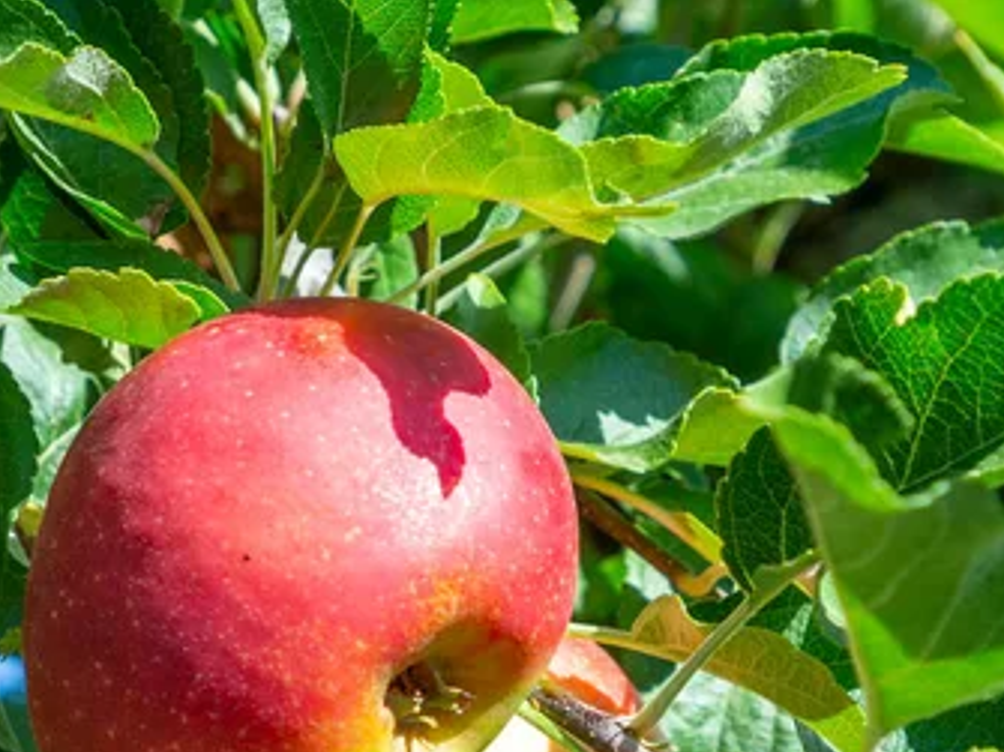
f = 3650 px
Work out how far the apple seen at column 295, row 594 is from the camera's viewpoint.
43.0 cm
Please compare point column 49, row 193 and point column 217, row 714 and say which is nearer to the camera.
point column 217, row 714
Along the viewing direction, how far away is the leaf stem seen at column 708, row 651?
49.0 cm
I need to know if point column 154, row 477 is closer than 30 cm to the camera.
no
